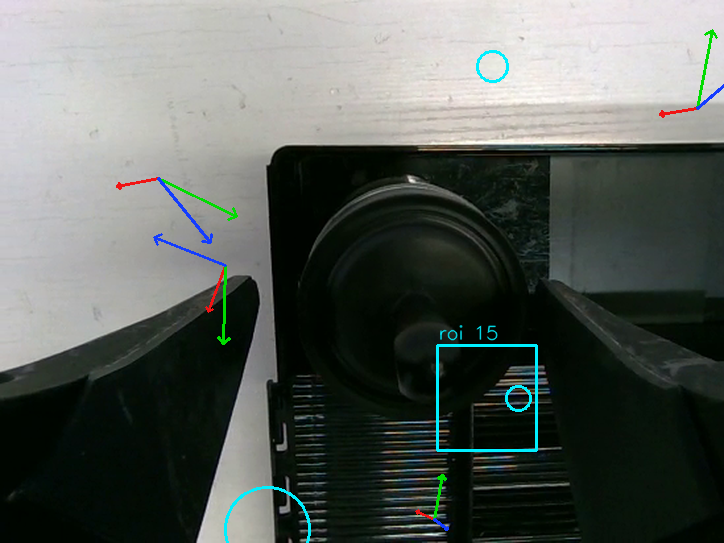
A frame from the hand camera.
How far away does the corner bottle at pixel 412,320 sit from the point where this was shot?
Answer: approx. 11.5 centimetres
